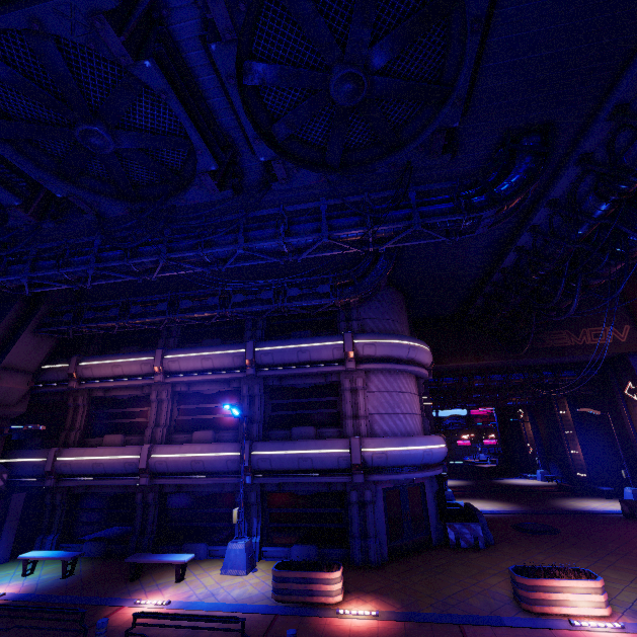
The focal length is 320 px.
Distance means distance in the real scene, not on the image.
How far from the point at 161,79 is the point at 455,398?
2658 centimetres

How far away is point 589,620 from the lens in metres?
8.56

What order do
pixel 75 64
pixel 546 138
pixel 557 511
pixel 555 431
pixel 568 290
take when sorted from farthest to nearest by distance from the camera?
1. pixel 555 431
2. pixel 557 511
3. pixel 568 290
4. pixel 546 138
5. pixel 75 64

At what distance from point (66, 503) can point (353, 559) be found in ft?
46.3

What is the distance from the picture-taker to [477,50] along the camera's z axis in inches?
242

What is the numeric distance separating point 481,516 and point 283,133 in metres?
18.6

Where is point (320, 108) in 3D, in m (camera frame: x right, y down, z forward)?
(0.05, -4.87, 7.52)

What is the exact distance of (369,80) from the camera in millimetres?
6798

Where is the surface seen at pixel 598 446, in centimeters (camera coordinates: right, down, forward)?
(2235, 1020, 2598)

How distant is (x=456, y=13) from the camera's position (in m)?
5.97

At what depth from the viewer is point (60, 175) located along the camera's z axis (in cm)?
906

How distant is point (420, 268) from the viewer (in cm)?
1658

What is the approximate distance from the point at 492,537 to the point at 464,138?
1642 cm

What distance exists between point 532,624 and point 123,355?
1910 cm

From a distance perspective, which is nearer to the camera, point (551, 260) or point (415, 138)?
point (415, 138)

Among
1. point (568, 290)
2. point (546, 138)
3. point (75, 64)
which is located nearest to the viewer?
point (75, 64)

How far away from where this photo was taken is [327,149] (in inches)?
329

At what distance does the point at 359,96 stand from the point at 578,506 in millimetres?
27582

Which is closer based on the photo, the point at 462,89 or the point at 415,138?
the point at 462,89

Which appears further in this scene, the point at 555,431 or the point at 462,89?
the point at 555,431

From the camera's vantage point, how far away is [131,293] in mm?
18088

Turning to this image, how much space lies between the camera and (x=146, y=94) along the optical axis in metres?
7.28

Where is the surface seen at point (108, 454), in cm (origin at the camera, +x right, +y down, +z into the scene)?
(-998, 646, 1541)
